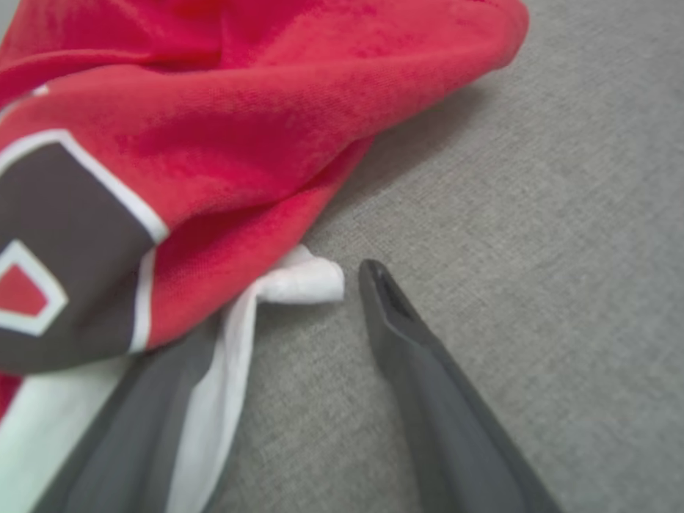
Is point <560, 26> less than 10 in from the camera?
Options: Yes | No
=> Yes
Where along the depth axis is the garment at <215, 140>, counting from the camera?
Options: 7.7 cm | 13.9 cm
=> 7.7 cm
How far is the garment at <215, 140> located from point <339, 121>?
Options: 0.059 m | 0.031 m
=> 0.031 m
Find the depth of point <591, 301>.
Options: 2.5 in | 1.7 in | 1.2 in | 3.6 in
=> 3.6 in
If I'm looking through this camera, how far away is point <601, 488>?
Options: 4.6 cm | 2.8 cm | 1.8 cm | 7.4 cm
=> 7.4 cm
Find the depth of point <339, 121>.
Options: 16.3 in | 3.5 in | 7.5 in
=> 3.5 in
